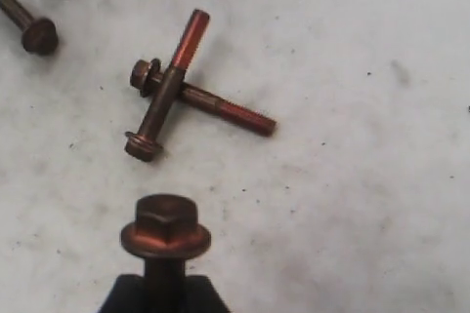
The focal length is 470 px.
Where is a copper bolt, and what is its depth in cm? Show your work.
Location: (141, 145)
Endpoints: (137, 157), (189, 19)
Apparent size = sqrt((189 - 137)^2 + (157 - 19)^2) = 147 px
Real size ≈ 7.0 cm
Depth = focal length * real size / apparent size = 470 * 7.0 / 147 = 22.4 cm
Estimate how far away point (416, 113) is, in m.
0.222
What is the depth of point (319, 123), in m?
0.228
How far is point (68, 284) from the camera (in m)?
0.232
